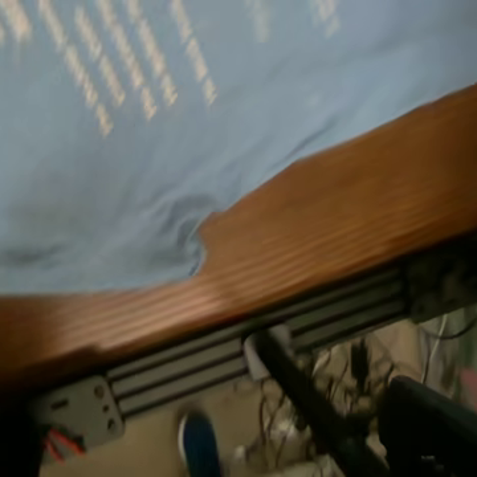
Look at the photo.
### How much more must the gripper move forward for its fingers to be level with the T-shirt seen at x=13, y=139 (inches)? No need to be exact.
11 in

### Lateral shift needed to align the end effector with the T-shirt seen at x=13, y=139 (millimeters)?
131 mm to the left

